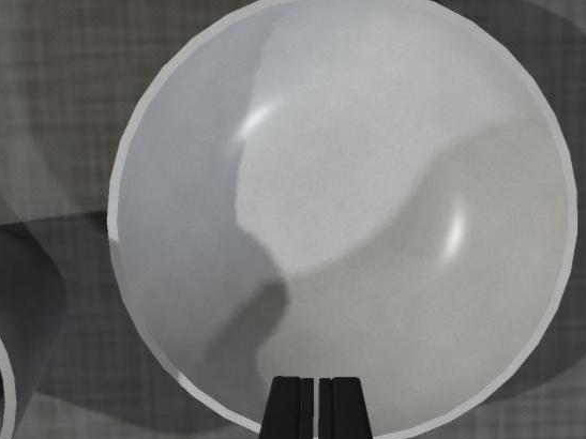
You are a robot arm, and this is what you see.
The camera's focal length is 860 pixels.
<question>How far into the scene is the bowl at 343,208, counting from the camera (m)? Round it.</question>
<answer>0.31 m</answer>
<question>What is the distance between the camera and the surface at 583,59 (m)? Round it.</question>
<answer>0.30 m</answer>
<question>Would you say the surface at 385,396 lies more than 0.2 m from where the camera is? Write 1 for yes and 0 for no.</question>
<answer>1</answer>
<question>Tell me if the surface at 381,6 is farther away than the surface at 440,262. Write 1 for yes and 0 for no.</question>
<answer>0</answer>
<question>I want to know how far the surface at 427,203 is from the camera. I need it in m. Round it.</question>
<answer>0.31 m</answer>
